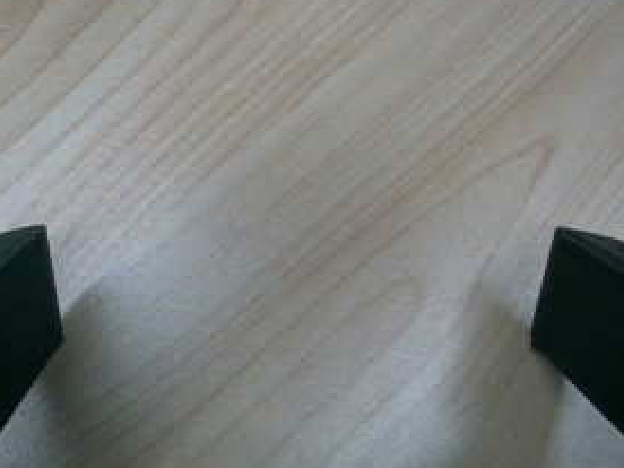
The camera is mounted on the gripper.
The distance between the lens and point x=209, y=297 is 98 millimetres.
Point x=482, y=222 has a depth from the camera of 112 millimetres.
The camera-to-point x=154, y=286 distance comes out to 98 millimetres.
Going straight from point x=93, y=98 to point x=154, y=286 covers 52 millimetres.
